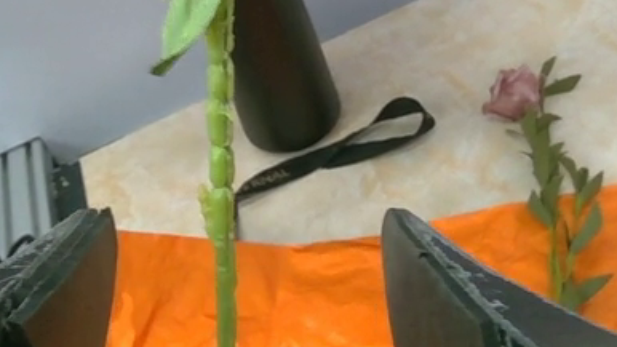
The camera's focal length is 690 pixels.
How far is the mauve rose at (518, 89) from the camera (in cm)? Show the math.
Real span ~ 4.7 cm
Endpoints: (504, 118), (528, 70)
Apparent span = sqrt((528 - 504)**2 + (118 - 70)**2) = 54 px
Depth = focal length * real span / apparent span = 690 * 4.7 / 54 = 60.1 cm
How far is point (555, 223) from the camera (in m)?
0.515
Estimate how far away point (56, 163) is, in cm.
82.3
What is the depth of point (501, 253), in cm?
52.2
